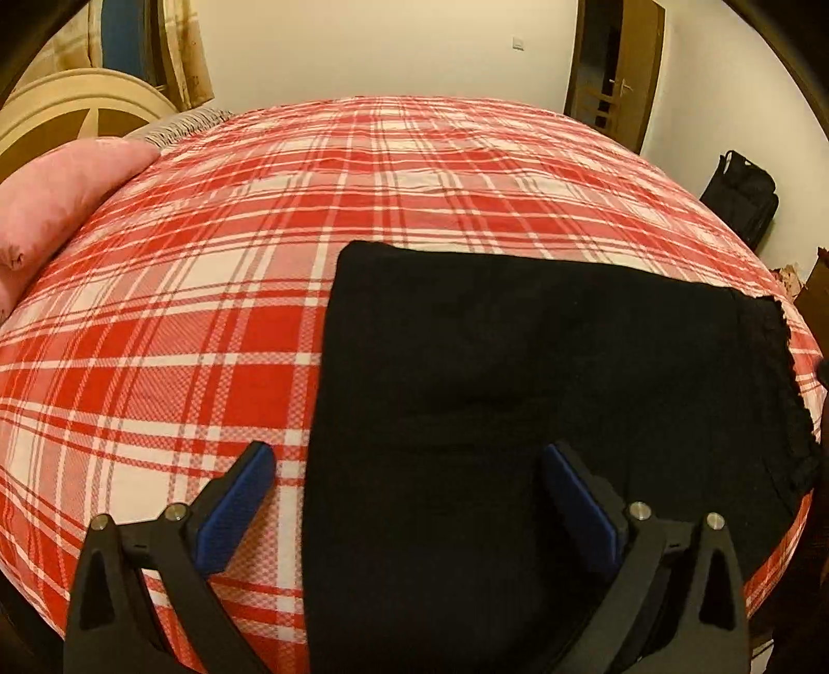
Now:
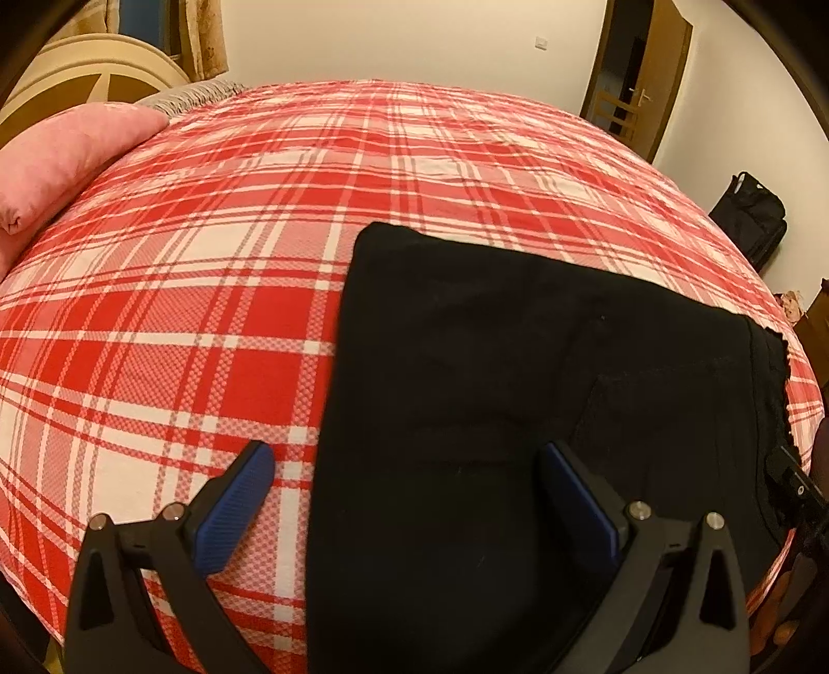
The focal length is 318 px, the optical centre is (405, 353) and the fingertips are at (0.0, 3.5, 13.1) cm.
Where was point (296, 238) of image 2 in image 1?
[286, 260]
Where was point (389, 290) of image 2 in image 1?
[371, 302]
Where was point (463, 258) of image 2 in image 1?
[438, 266]
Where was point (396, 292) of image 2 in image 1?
[377, 303]
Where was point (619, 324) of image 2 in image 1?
[601, 310]
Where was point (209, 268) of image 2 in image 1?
[207, 293]
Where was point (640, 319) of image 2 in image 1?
[619, 307]
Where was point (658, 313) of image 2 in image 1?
[638, 295]
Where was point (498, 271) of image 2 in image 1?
[472, 275]
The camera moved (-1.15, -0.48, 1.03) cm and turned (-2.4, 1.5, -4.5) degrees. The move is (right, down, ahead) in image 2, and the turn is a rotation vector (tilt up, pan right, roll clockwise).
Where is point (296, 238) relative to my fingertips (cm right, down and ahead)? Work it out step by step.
Same point in image 1: (286, 260)
Lens distortion: small
Corrected for the turn = (286, 260) rotated by (2.4, -1.5, 4.5) degrees = (283, 235)
Parallax in x = 283 - 296 = -13 px
Pixels from centre = 283 - 405 = -122 px
Depth = (focal length · move right - pixels from centre · move ahead) / parallax = (318 · (-1.15) - (-122) · 1.03) / (-13) = (-365.7 - (-125.66)) / (-13) = -240.04 / (-13) = 18.5 cm
Right of the camera ≈ -6.9 cm
Down from the camera ≈ -7.4 cm
Offset = (right, down, depth) - fingertips = (-6.9, -7.4, 18.5) - (0.0, 3.5, 13.1) = (-6.9, -10.9, 5.4) cm
Between the fingers? no
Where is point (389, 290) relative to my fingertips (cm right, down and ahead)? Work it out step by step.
Same point in image 1: (371, 302)
Lens distortion: small
Corrected for the turn = (371, 302) rotated by (2.4, -1.5, 4.5) degrees = (367, 285)
Parallax in x = 367 - 389 = -22 px
Pixels from centre = 367 - 405 = -38 px
Depth = (focal length · move right - pixels from centre · move ahead) / parallax = (318 · (-1.15) - (-38) · 1.03) / (-22) = (-365.7 - (-39.14)) / (-22) = -326.56 / (-22) = 14.8 cm
Right of the camera = (x - centre x) · depth / focal length = (389 - 405) · 14.8 / 318 = -0.7 cm
Down from the camera = (y - centre y) · depth / focal length = (290 - 353) · 14.8 / 318 = -2.9 cm
Offset = (right, down, depth) - fingertips = (-0.7, -2.9, 14.8) - (0.0, 3.5, 13.1) = (-0.7, -6.4, 1.7) cm
Between the fingers? no
